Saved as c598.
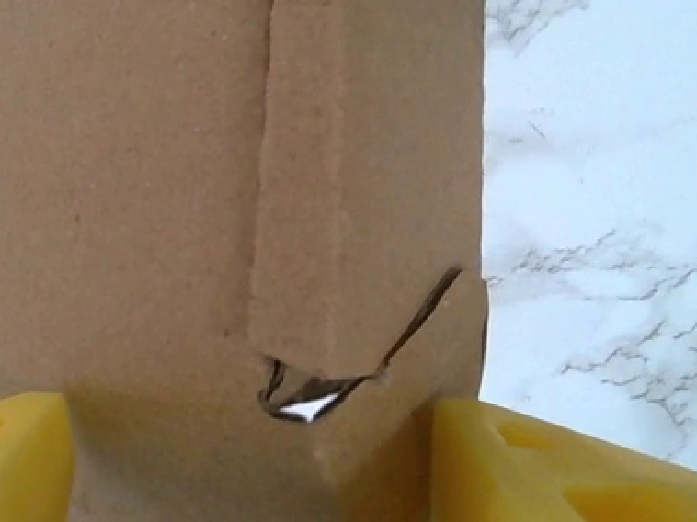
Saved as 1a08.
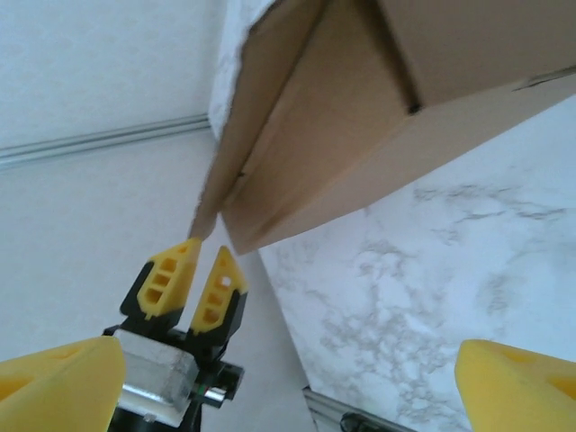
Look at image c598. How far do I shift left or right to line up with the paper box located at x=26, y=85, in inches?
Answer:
1.3in left
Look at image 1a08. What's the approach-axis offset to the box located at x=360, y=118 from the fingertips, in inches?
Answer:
2.5in
